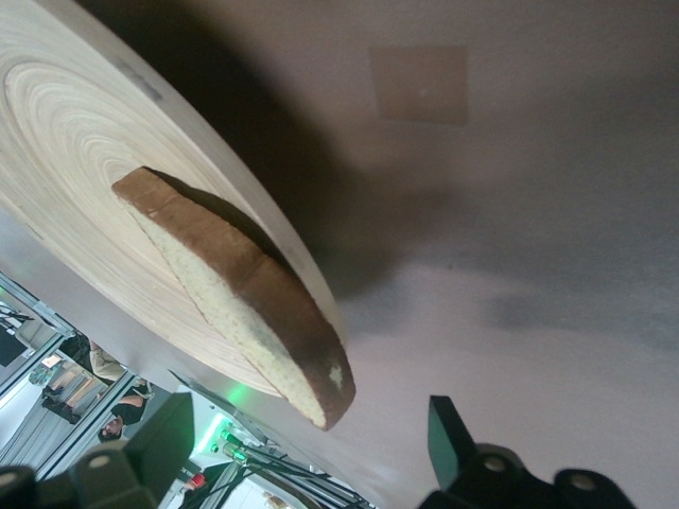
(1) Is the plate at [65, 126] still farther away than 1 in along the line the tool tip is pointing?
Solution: yes
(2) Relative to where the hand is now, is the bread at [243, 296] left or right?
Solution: left
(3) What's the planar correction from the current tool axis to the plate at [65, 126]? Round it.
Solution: 5 in to the left, 5 in up
